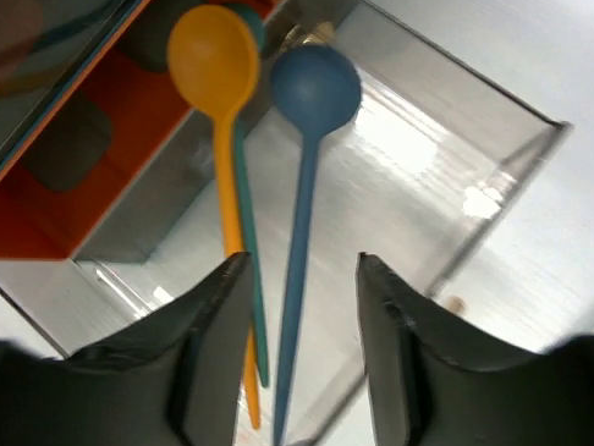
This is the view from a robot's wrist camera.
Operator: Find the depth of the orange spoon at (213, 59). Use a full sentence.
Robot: The distance from the camera to the orange spoon at (213, 59) is 20.0 cm.
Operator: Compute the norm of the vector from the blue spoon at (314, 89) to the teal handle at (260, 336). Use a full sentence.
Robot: The blue spoon at (314, 89) and the teal handle at (260, 336) sit about 10.7 cm from each other.
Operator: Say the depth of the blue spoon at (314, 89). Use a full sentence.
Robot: Looking through the camera, the blue spoon at (314, 89) is about 20.1 cm away.
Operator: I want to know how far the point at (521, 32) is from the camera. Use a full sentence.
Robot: The camera sees the point at (521, 32) at a depth of 28.5 cm.
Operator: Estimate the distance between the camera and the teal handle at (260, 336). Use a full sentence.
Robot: The distance between the camera and the teal handle at (260, 336) comes out to 20.7 cm.
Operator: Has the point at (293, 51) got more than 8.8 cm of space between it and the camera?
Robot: Yes.
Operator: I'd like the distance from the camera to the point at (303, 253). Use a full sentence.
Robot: The estimated depth of the point at (303, 253) from the camera is 21.4 cm.
